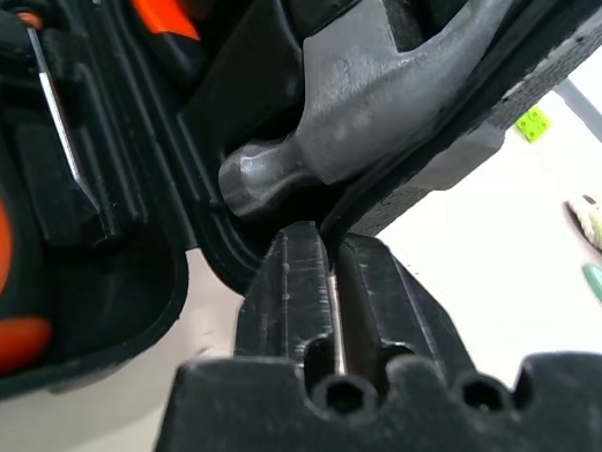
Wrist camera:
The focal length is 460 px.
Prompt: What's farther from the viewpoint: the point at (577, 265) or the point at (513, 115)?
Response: The point at (577, 265)

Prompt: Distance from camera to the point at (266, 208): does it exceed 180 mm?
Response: Nope

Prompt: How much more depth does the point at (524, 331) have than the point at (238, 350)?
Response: 217 mm

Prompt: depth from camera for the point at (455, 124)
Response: 91 mm

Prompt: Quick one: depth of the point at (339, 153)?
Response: 104 mm

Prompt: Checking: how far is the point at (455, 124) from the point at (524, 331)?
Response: 237 mm

